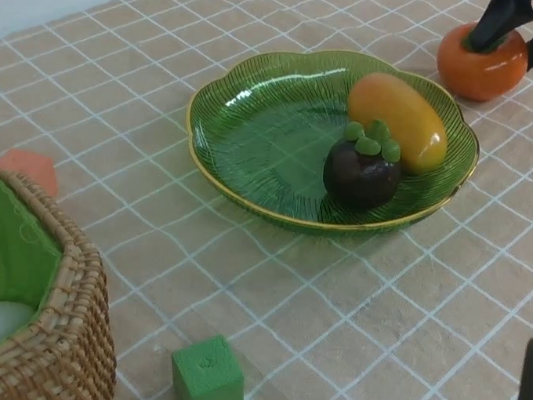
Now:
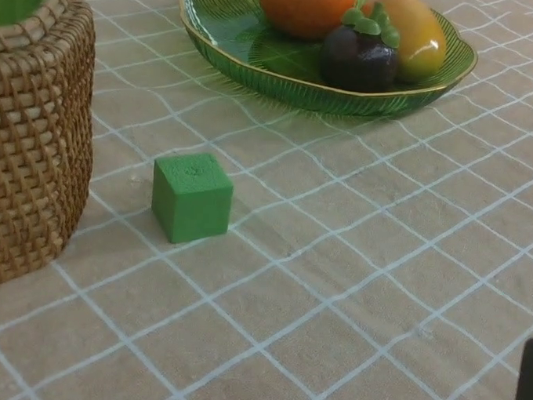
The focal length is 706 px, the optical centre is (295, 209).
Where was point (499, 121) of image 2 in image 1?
[504, 210]
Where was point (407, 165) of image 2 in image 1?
[413, 288]
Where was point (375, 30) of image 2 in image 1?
[375, 149]
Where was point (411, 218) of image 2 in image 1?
[416, 358]
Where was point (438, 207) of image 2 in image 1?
[442, 340]
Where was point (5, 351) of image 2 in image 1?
out of view
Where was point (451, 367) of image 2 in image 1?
out of view
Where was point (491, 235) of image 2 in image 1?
[492, 369]
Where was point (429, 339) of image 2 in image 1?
out of view
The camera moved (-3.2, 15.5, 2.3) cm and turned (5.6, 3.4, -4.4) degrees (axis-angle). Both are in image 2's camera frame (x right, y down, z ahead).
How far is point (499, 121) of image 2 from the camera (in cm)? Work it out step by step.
In image 1: (504, 210)
Lens distortion: small
With the camera's turn undone = (504, 210) rotated by (-5.6, -3.4, 4.4) degrees = (457, 293)
Shift in y = 293 - 121 = 172 px
Pixels from centre = 293 - 209 = 84 px
Depth = (focal length * move down - pixels from centre * move ahead) / shift = (706 * 15.5 - 84 * 2.3) / 172 = (10943 - 193.2) / 172 = 10749.8 / 172 = 62.5 cm
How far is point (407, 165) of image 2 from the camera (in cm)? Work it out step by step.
In image 1: (413, 288)
Lens distortion: small
With the camera's turn undone = (413, 288) rotated by (-5.6, -3.4, 4.4) degrees = (363, 365)
Shift in y = 365 - 165 = 200 px
Pixels from centre = 365 - 209 = 156 px
Depth = (focal length * move down - pixels from centre * move ahead) / shift = (706 * 15.5 - 156 * 2.3) / 200 = (10943 - 358.8) / 200 = 10584.2 / 200 = 52.9 cm
